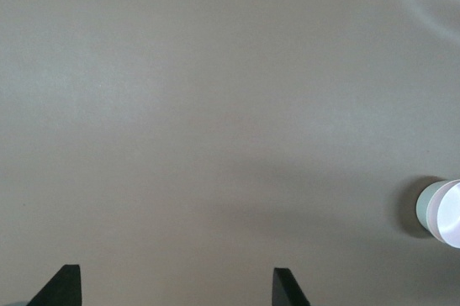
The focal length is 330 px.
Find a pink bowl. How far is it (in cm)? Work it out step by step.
Position in the image: (452, 214)
Endpoints: (439, 182), (439, 240)
Span in the image = 240 − 182 = 58 px
True span ≈ 10.3 cm
Distance = focal length × true span ÷ span in the image = 330 × 10.3 ÷ 58 = 58.6 cm
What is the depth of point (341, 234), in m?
0.605
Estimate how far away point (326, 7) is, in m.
0.566
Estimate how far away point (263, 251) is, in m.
0.604
